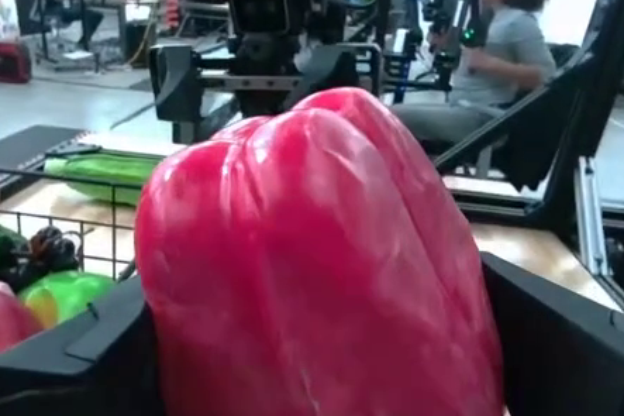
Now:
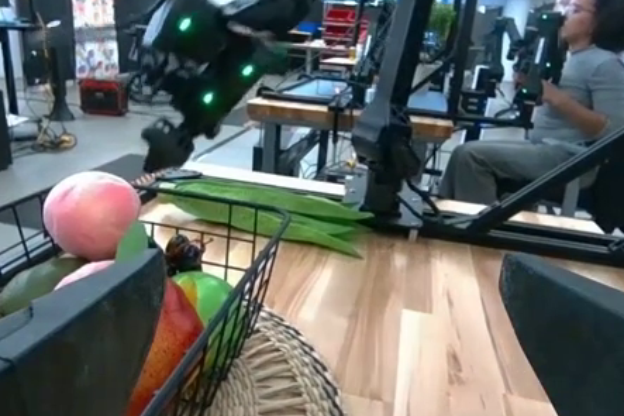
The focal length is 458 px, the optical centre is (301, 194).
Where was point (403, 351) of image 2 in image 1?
hidden
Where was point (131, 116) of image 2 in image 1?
[36, 83]
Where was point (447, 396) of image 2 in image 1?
hidden
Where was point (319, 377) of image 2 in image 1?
hidden
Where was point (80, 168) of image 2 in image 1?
out of view
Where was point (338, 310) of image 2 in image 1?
hidden
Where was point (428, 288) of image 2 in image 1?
hidden
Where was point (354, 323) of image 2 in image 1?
hidden
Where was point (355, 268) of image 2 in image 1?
hidden
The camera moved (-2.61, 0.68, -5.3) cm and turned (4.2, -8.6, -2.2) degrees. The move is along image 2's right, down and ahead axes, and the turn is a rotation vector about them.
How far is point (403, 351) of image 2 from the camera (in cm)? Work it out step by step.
Match in image 1: hidden, so can't triangulate
Depth by eye ≈ 43.7 cm
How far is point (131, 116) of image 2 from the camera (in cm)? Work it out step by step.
Match in image 1: (36, 83)
Lens distortion: small
Without the rotation = (36, 83) rotated by (-4.2, 8.6, 2.2) degrees = (127, 116)
Disparity in x = 127 - 131 = -4 px, too small to triangulate
Depth by eye ≈ 487.2 cm
